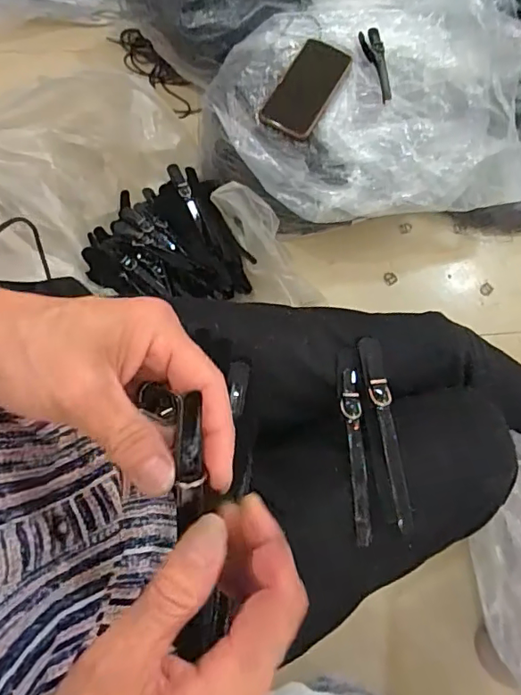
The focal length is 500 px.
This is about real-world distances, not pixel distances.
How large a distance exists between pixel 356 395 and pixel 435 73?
58.0 cm

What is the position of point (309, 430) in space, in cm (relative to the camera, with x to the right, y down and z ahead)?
(4.0, 6.1, 39.7)

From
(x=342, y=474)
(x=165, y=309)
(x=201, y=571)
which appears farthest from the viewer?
(x=342, y=474)

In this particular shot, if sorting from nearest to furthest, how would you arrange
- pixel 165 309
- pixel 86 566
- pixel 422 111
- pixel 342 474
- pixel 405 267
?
pixel 165 309
pixel 86 566
pixel 342 474
pixel 422 111
pixel 405 267

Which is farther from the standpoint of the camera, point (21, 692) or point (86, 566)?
point (86, 566)

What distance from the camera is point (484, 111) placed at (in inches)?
25.10

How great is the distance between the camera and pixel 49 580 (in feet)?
0.879

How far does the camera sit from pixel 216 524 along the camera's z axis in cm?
20.5

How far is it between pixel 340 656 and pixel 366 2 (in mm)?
967

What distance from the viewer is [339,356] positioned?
406mm

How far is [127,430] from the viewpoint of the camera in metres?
0.216

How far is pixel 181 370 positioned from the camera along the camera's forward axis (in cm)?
22.4

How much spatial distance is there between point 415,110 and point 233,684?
28.36 inches

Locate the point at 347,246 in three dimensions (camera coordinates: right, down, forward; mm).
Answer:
(151, -177, 832)

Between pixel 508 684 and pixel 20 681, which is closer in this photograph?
pixel 20 681

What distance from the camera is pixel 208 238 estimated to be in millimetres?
743

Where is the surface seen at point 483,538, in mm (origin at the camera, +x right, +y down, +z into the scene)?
(246, 204, 560)

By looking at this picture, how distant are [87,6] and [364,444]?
0.955 meters

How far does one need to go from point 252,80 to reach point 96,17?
39.6cm

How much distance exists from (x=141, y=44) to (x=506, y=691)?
3.861ft

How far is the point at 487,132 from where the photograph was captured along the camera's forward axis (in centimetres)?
66.0

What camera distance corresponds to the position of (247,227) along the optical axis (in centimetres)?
71.3

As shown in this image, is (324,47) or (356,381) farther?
(324,47)
